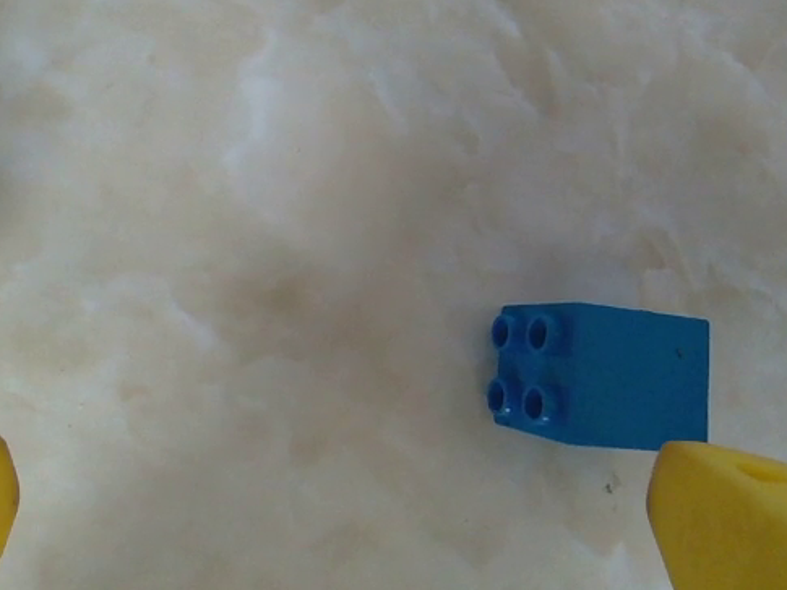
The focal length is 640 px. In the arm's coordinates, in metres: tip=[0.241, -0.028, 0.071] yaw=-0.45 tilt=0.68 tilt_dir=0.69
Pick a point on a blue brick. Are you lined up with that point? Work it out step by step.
Blue brick: pixel (606, 375)
Where the gripper would land if lowered vertically: (249, 419)
Gap right in the image ≈ 0.074 m
Gap up in the image ≈ 0.012 m
Image right, in the arm's axes = (cos(yaw), sin(yaw)) = (cos(-0.45), sin(-0.45)) = (0.900, -0.435)
Image up, in the arm's axes = (-sin(yaw), cos(yaw)) = (0.435, 0.900)
Move = gap right × image right + gap up × image up = 0.074 × (0.900, -0.435) + 0.012 × (0.435, 0.900) = (0.072, -0.021) m
Target = tip + move = (0.241, -0.028) + (0.072, -0.021) = (0.313, -0.049) m
Distance to move = √(0.072² + (-0.021)²) = 0.075 m
Lined up (within 0.02 m)? 0.075 ≥ 0.02, so no
